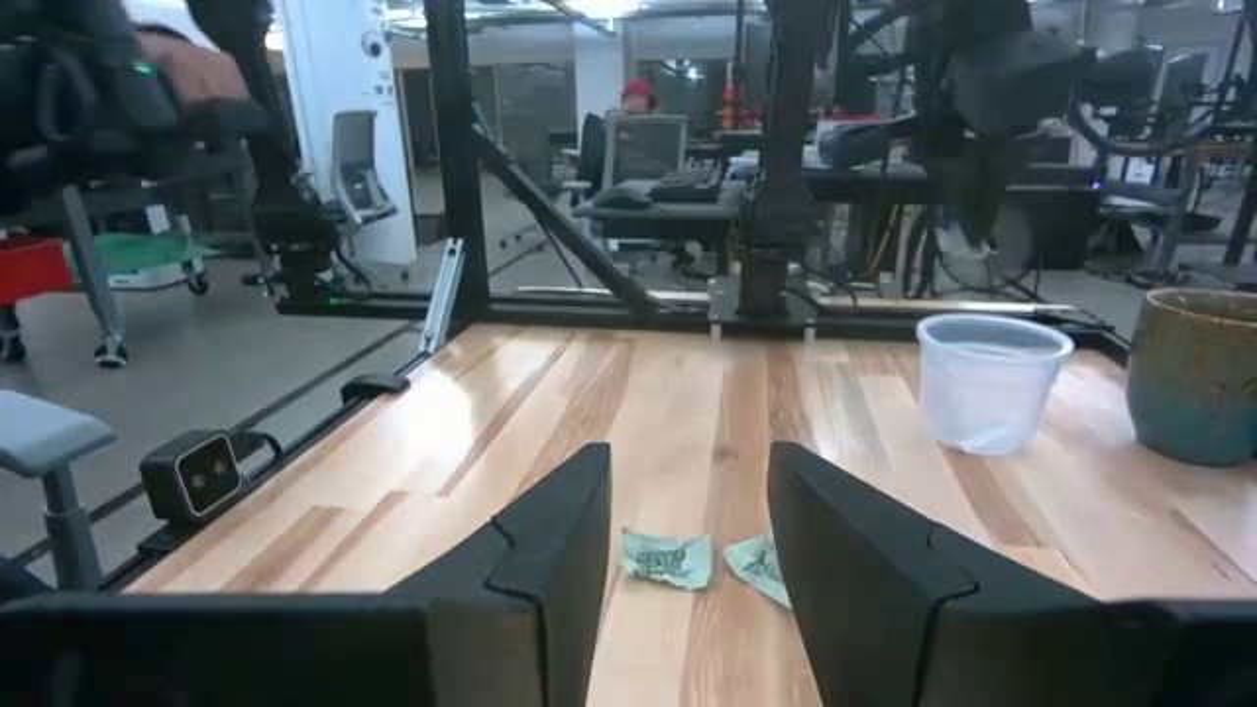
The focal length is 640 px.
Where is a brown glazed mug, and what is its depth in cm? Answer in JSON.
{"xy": [1193, 346], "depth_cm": 44.0}
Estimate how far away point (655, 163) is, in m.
3.289
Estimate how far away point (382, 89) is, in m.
3.649
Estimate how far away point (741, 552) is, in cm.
38.1
